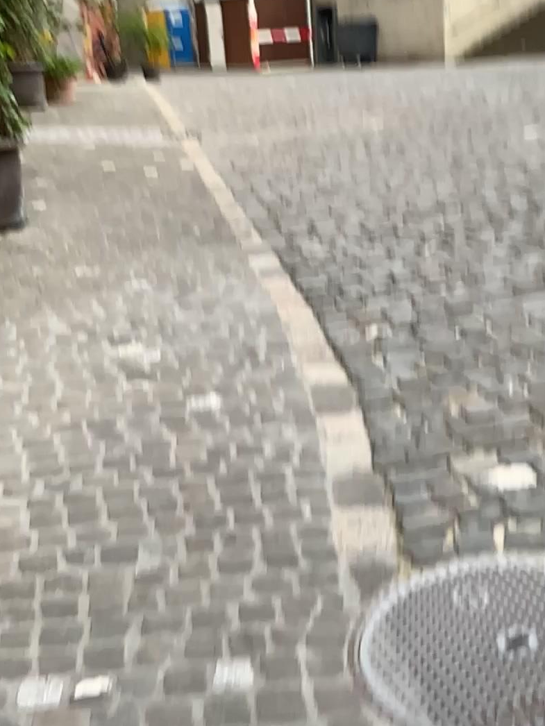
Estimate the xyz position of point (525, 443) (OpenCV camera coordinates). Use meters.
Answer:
(0.78, 0.25, 3.41)

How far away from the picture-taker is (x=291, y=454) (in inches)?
135

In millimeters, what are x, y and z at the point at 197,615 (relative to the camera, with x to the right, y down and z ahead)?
(-168, 575, 2627)

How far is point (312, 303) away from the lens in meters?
4.90

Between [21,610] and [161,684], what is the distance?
0.44m

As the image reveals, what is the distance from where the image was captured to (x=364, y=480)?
3.26m

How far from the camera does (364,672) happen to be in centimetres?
240

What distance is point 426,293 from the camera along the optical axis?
4.94 meters

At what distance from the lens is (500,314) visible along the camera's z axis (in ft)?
15.2

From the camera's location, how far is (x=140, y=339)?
448cm

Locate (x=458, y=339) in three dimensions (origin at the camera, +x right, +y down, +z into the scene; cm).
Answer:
(73, -9, 437)

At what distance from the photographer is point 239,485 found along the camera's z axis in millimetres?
3225

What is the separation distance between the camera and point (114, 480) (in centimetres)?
327
